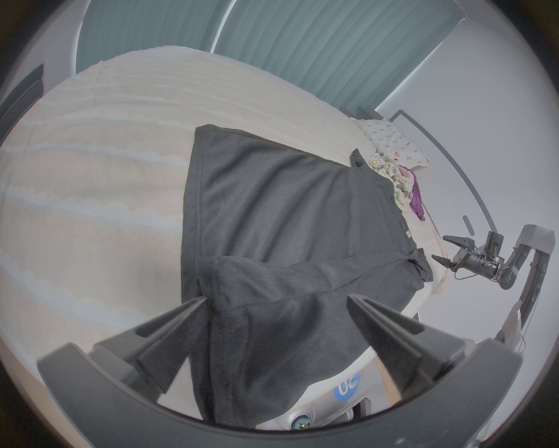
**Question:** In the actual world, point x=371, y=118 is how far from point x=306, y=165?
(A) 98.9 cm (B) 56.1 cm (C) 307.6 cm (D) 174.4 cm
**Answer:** D

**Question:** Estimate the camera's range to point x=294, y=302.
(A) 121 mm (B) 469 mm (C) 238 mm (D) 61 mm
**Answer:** A

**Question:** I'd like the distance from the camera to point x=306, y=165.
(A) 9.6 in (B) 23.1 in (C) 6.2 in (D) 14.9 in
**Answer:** A

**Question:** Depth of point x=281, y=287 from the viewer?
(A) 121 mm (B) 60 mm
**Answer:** A

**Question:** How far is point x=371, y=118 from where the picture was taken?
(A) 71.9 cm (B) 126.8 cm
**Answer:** B

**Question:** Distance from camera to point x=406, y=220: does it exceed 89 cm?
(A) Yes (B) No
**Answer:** B

